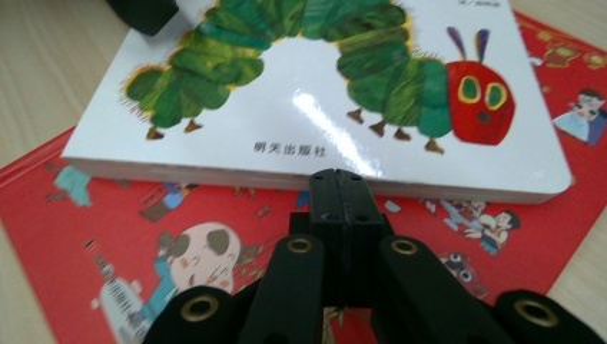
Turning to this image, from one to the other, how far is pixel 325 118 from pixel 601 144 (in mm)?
113

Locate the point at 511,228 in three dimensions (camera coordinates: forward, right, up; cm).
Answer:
(10.8, 7.3, -1.9)

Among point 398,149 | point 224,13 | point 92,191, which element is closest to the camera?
point 398,149

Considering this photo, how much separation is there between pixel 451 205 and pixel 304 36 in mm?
91

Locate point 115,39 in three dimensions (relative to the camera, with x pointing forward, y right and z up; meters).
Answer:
(0.181, -0.110, 0.078)

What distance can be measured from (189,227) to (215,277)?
0.02 metres

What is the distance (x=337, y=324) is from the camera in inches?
3.73

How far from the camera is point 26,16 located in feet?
0.64

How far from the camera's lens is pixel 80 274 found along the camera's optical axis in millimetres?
106

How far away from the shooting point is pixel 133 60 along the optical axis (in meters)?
0.13

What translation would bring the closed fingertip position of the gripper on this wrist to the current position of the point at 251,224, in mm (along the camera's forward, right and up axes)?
(1, -28, -10)

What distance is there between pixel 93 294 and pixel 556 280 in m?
0.15

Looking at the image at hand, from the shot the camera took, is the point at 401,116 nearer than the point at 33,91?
Yes

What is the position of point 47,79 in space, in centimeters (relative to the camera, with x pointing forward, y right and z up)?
(16.6, -13.7, 5.0)

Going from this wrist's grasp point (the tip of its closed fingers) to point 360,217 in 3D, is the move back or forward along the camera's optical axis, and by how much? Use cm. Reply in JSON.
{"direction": "back", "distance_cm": 4.1}

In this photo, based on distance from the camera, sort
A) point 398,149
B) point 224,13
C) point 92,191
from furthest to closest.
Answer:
point 224,13 → point 92,191 → point 398,149

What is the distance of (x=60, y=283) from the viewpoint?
0.345 ft

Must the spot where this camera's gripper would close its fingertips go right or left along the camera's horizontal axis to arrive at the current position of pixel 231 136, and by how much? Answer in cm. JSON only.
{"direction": "left", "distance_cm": 3.2}

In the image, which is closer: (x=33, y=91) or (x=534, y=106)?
(x=534, y=106)

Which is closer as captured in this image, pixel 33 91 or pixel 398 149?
pixel 398 149

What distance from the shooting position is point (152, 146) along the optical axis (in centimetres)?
10.2

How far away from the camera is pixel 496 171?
9.4 centimetres

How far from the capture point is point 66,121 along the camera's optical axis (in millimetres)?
151

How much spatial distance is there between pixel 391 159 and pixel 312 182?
28 mm

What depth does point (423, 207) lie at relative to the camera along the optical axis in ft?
0.37

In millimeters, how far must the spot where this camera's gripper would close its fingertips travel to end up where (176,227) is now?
56

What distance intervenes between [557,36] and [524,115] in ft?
0.28
